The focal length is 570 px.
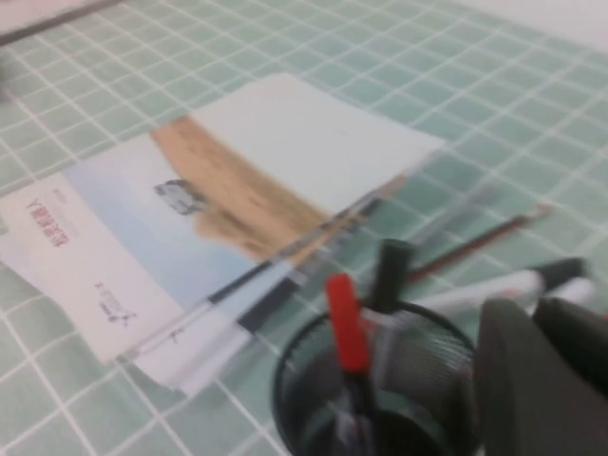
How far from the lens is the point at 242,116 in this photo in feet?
1.818

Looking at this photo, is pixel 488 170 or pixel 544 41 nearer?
pixel 488 170

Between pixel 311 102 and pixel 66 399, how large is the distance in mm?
349

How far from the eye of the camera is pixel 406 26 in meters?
0.691

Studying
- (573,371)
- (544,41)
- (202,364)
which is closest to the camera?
(573,371)

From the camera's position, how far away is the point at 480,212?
0.453 m

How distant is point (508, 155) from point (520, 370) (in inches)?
17.77

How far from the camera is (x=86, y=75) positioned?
0.645m

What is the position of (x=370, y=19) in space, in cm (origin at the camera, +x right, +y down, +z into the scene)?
(9.1, -26.4, 70.8)

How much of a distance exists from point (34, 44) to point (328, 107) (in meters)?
0.407

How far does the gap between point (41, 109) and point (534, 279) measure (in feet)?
1.629

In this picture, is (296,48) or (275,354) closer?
(275,354)

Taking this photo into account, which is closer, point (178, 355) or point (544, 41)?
point (178, 355)

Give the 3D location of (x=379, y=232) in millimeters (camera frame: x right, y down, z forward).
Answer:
(64, -2, 443)

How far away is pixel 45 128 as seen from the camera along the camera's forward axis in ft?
1.864

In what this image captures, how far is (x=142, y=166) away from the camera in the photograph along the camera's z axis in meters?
0.505

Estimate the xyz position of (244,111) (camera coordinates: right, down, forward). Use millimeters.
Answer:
(-51, -120, 560)

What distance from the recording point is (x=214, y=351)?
0.364 m

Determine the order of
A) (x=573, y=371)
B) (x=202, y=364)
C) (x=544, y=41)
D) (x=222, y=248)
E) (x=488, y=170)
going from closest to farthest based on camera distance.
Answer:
(x=573, y=371) → (x=202, y=364) → (x=222, y=248) → (x=488, y=170) → (x=544, y=41)

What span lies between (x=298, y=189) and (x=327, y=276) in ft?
0.293

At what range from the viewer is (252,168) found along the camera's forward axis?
0.490 meters

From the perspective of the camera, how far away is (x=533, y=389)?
0.081 meters

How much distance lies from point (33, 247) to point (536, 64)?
0.517 meters
